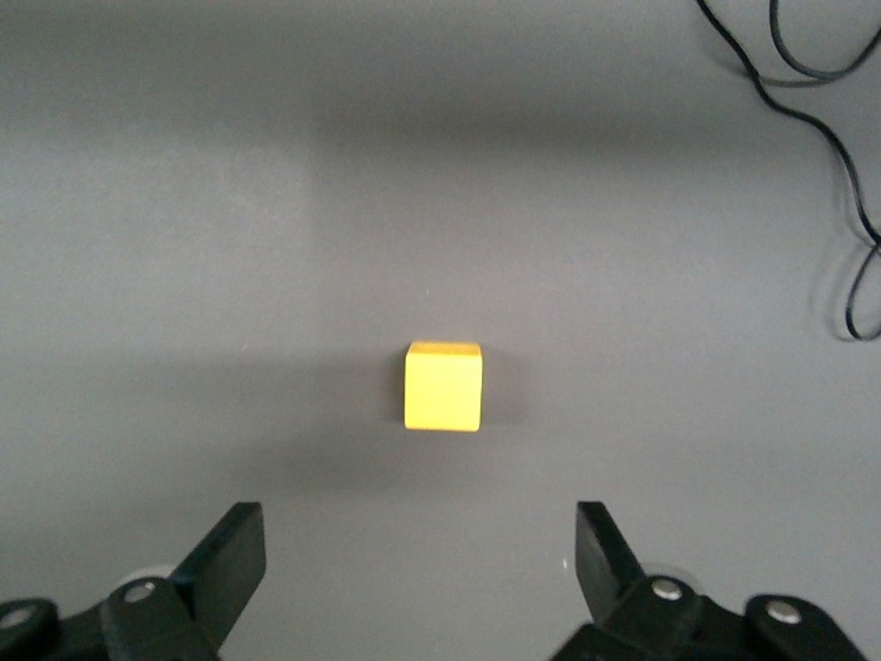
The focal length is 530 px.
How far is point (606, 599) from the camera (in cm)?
11.8
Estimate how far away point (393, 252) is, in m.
0.385
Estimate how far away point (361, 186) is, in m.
0.379
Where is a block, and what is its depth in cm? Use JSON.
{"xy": [442, 387], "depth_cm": 34.9}
